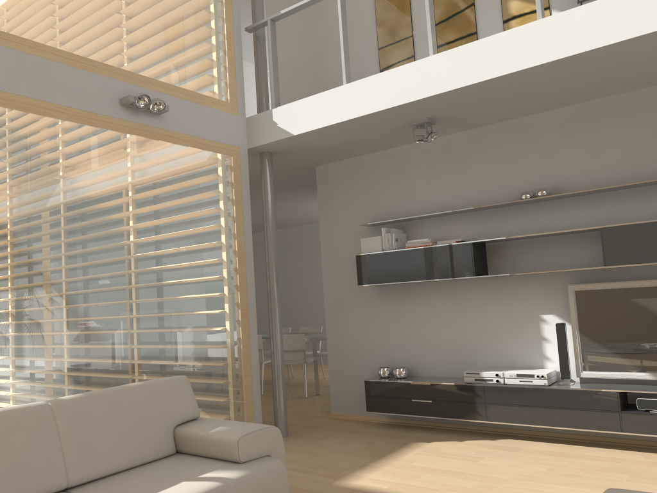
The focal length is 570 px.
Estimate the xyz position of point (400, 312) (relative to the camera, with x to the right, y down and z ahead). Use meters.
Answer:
(0.71, 0.65, 5.57)

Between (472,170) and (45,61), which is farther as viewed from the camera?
(472,170)

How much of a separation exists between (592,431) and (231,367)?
298 cm

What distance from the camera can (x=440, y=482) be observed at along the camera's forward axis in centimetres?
377

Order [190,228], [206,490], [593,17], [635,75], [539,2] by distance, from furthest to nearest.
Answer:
[190,228] > [635,75] > [539,2] > [593,17] > [206,490]

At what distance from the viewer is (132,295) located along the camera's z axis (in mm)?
4208

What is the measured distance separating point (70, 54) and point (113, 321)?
1.91 m

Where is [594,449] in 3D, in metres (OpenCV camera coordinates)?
(2.00, 1.52, 4.27)

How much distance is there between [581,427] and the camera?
427cm

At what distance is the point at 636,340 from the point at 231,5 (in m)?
4.53

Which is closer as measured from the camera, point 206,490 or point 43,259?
point 206,490

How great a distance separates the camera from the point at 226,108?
17.0 feet

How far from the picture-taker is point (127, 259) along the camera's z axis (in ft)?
13.8

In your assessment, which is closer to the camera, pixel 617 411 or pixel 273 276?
pixel 617 411

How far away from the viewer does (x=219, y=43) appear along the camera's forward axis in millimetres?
5196

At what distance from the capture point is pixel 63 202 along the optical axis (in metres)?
3.86

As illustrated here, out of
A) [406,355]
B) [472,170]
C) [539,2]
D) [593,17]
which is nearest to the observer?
[593,17]

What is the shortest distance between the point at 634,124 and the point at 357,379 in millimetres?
3428

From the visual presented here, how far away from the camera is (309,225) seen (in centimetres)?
1117

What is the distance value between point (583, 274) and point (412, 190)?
174 cm

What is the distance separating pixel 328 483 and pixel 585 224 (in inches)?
111

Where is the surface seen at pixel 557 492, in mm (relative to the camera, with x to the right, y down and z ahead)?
(1397, 1494, 3464)

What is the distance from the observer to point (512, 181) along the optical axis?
4939mm
